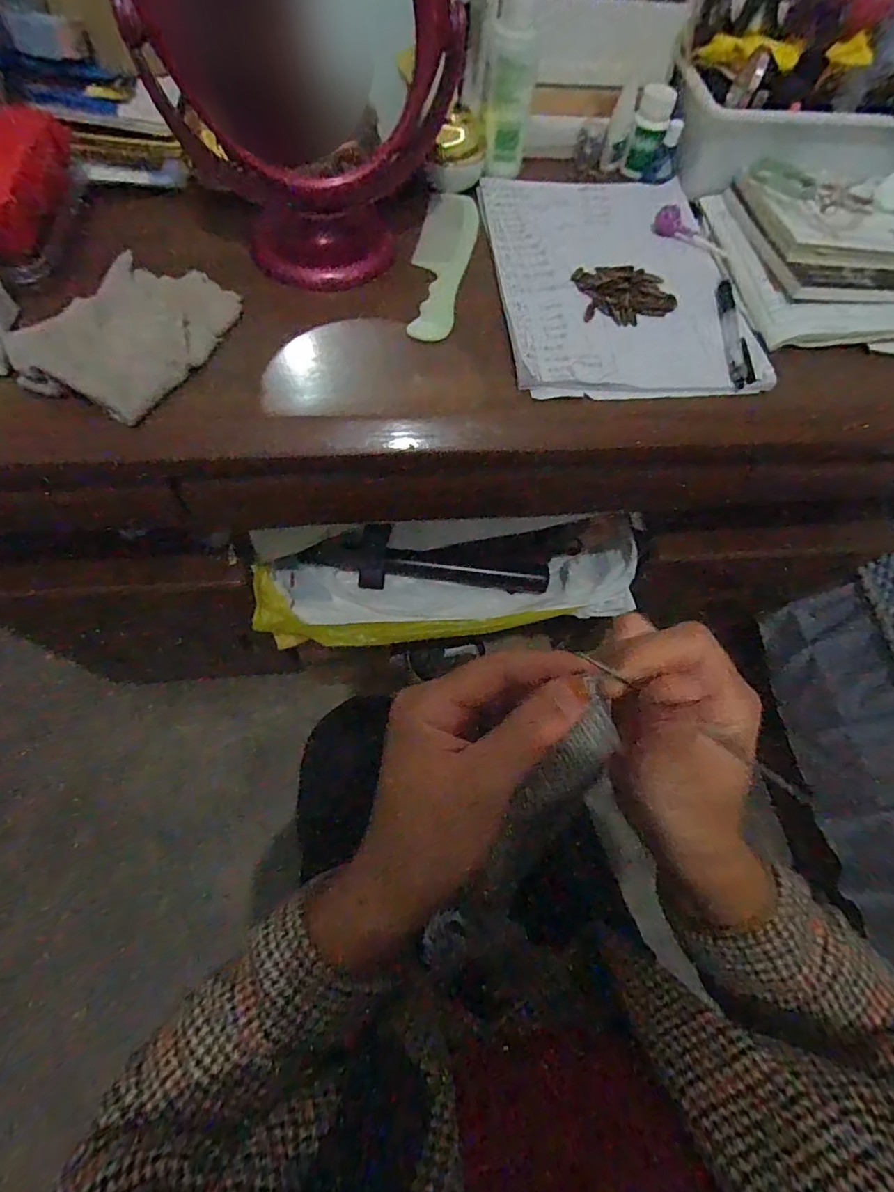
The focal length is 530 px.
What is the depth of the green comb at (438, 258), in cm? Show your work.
Edge pixels: (459, 194), (419, 342)
Physical span ≈ 13.7 cm
Apparent span = √((459 − 419)² + (342 − 194)²) = 153 px
Distance from the camera = focal length × physical span / apparent span = 530 × 13.7 / 153 = 47.5 cm
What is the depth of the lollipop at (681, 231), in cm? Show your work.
Edge pixels: (651, 226), (724, 254)
Physical span ≈ 7.4 cm
Apparent span = √((724 − 651)² + (254 − 226)²) = 78 px
Distance from the camera = focal length × physical span / apparent span = 530 × 7.4 / 78 = 50.3 cm
